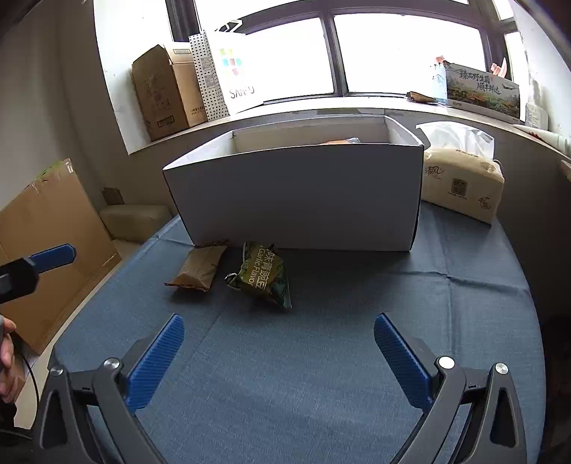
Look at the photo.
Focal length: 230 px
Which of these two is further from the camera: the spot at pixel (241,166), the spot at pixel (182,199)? the spot at pixel (182,199)
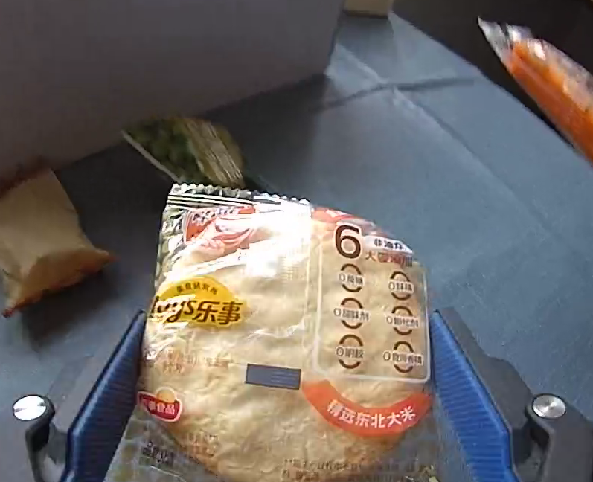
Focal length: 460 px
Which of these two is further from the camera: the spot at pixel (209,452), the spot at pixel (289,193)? the spot at pixel (289,193)
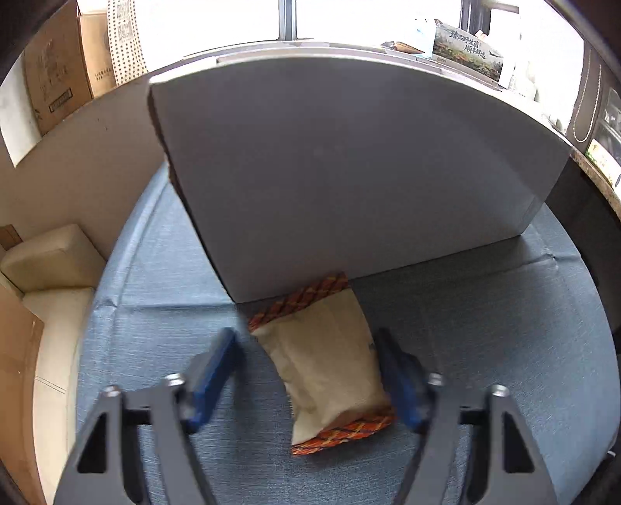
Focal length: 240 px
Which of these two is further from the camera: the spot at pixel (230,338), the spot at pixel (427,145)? the spot at pixel (230,338)
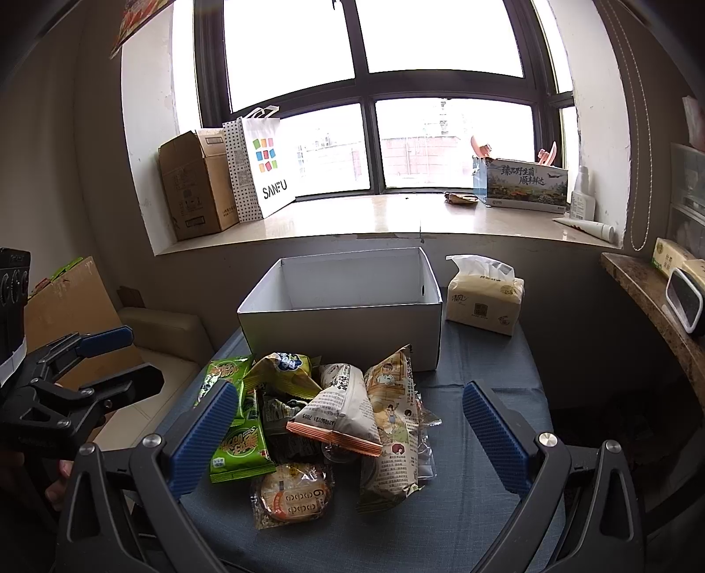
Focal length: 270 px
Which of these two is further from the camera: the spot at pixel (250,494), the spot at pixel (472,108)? the spot at pixel (472,108)
